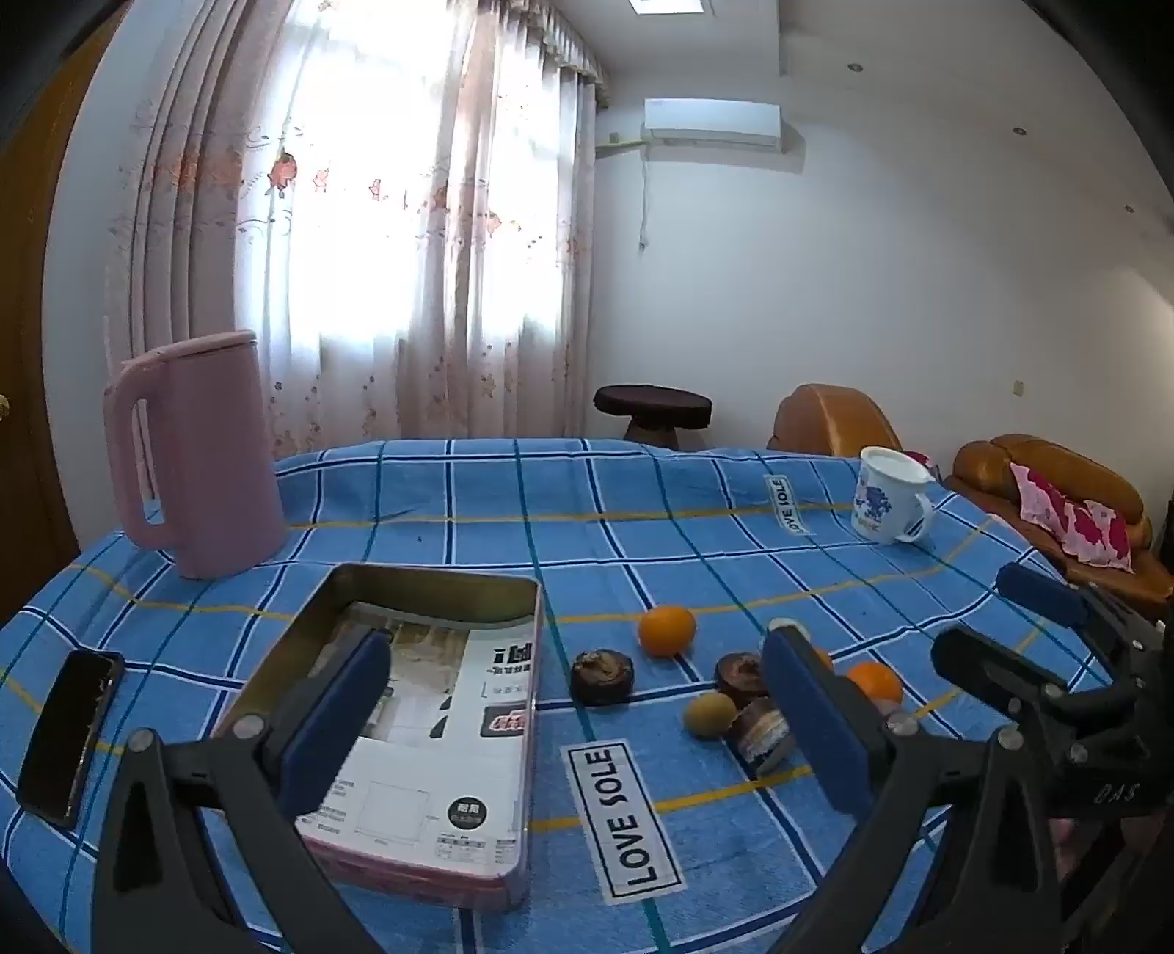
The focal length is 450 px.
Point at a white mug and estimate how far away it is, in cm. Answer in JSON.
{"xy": [889, 500], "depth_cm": 43.0}
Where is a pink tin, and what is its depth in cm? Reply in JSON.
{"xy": [505, 741], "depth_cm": 21.5}
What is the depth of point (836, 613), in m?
0.328
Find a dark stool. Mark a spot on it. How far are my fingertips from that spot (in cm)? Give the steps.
Where the fingertips would meet: at (573, 619), depth ~ 13.1 cm
Dark stool: at (651, 408), depth ~ 211.4 cm
Forward = object depth - fingertip depth = 211.4 - 13.1 = 198.3 cm
Right of the fingertips ~ 37.6 cm
Down from the fingertips ~ -48.7 cm
Distance = sqrt(forward**2 + right**2 + down**2) = sqrt(198.3**2 + 37.6**2 + (-48.7)**2) = 207.6 cm
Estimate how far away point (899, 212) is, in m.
1.662
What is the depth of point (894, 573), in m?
0.387
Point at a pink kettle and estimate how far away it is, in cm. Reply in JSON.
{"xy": [195, 456], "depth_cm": 28.0}
